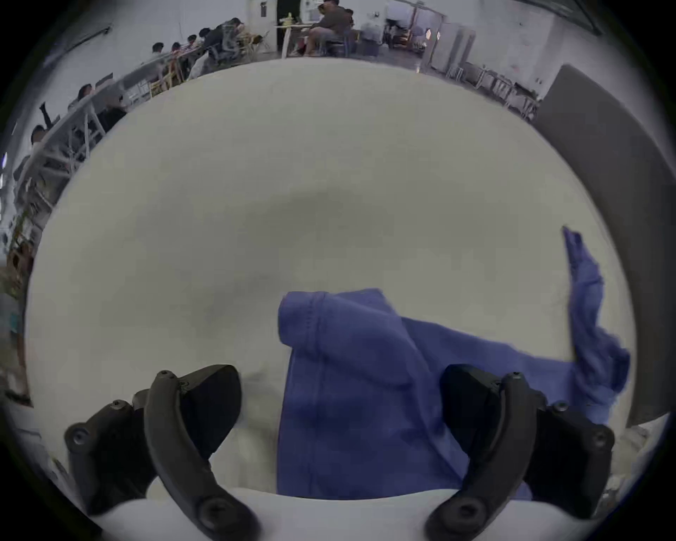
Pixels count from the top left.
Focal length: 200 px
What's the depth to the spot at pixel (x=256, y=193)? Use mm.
roughly 146 mm

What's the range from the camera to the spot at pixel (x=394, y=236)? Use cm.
roughly 14.2 cm

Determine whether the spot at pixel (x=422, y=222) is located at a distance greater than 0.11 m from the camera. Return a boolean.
true

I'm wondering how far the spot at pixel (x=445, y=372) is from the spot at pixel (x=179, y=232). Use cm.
roughly 20.7 cm

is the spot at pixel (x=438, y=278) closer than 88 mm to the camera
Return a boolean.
false

